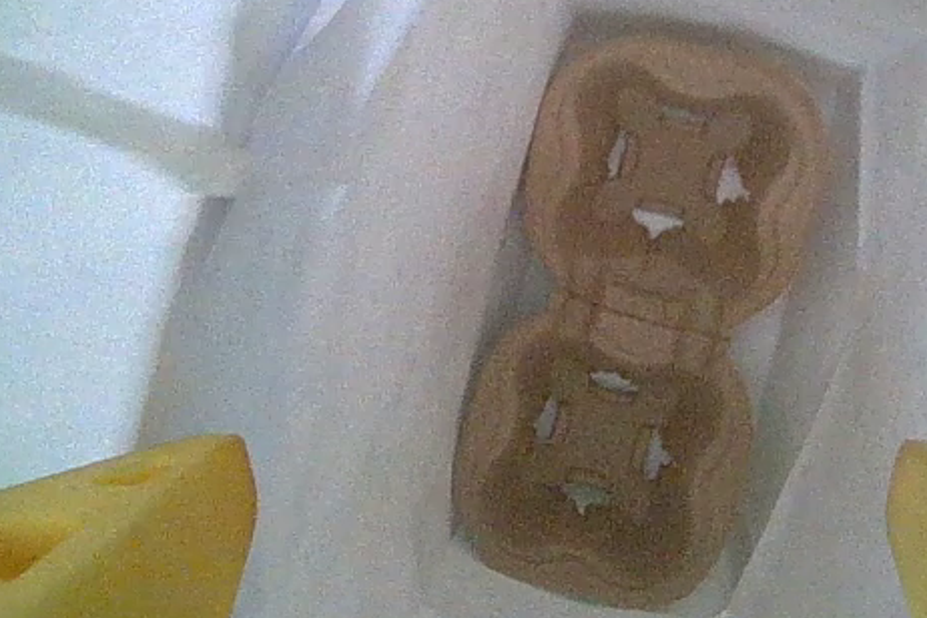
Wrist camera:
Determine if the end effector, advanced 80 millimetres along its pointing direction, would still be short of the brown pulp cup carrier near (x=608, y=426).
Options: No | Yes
Yes
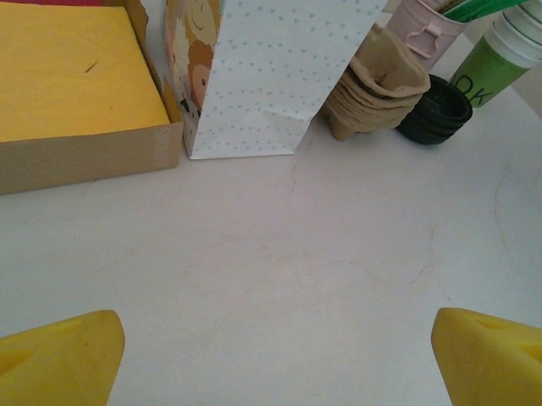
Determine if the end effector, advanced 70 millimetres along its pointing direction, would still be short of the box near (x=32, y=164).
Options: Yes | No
Yes
